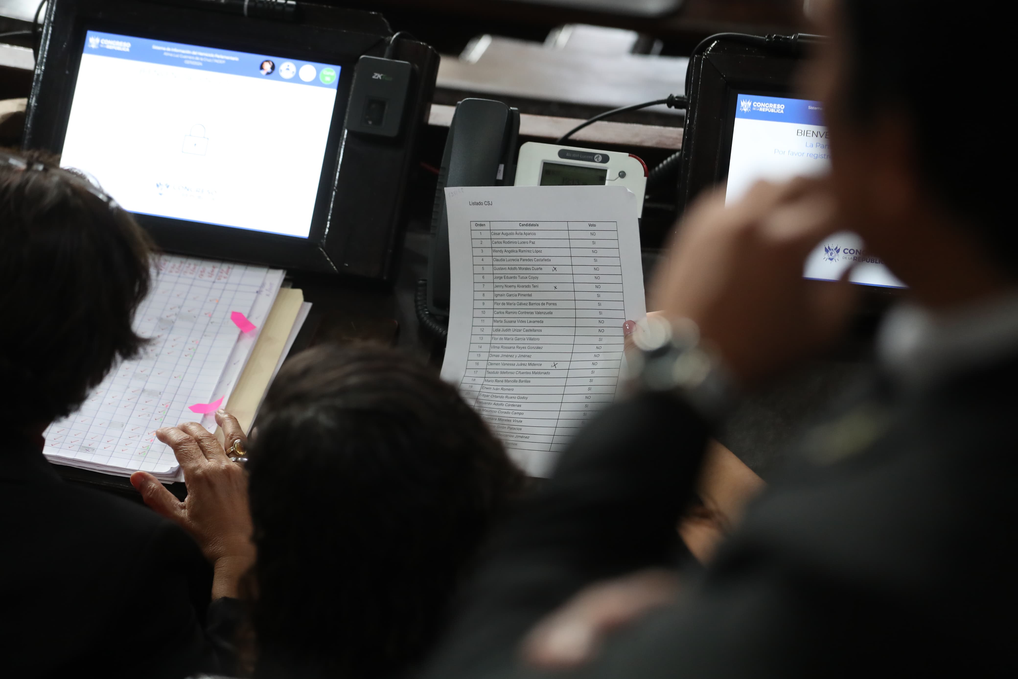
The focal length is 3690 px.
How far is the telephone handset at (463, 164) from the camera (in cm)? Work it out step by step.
Opposite edges: (493, 99), (441, 336)
Actual span ≈ 26.3 cm
Span in pixels = √((493 − 441)² + (336 − 99)²) = 243 px
Depth = focal length × actual span / span in pixels = 3690 × 26.3 / 243 = 399.4 cm
